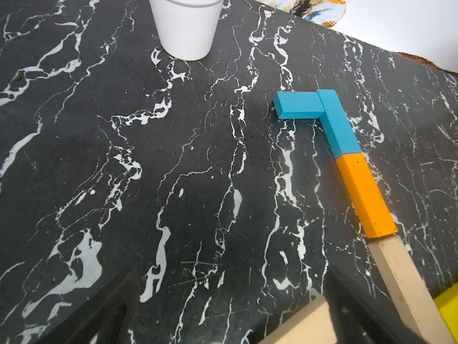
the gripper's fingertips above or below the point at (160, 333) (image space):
above
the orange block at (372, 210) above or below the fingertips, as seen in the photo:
above
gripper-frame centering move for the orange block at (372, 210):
right 14.5cm; down 3.9cm
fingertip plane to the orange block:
9.6cm
